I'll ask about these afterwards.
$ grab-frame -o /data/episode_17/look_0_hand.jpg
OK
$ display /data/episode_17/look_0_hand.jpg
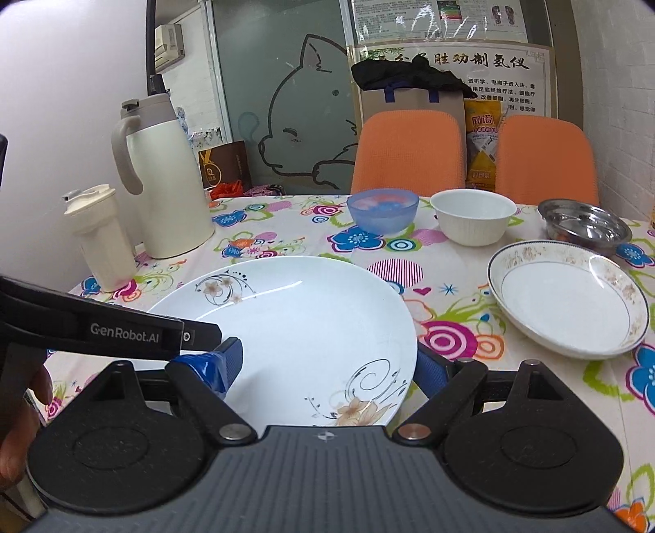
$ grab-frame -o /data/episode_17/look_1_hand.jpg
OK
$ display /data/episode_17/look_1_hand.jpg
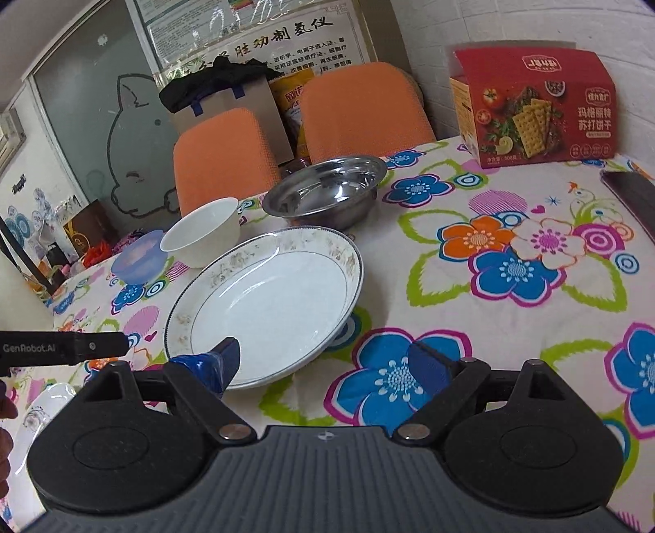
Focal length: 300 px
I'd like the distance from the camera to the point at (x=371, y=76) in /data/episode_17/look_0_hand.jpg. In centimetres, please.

105.6 cm

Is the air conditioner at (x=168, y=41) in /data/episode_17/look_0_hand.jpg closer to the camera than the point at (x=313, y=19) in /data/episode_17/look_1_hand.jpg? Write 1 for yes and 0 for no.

0

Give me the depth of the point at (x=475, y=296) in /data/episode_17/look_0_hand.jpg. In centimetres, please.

26.8 cm

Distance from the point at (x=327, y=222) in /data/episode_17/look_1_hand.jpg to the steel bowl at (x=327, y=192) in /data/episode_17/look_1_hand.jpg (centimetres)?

7.6 cm

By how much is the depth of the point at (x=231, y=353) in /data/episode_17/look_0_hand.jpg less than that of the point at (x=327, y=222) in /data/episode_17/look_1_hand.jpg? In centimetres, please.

17.2 cm

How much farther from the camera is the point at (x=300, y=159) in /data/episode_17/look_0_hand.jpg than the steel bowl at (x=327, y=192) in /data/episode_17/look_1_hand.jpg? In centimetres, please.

126.4 cm

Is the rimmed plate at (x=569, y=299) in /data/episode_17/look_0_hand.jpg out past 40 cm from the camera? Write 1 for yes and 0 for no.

0

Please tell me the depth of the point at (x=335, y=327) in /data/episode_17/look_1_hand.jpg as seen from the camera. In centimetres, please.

18.8 cm

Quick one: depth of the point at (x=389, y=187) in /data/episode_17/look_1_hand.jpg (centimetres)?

37.0 cm

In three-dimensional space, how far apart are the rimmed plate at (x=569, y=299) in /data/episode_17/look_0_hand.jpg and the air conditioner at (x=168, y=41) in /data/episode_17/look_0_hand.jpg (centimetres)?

228.8 cm

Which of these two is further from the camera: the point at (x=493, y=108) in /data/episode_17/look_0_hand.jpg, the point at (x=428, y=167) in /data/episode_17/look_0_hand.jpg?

the point at (x=493, y=108) in /data/episode_17/look_0_hand.jpg

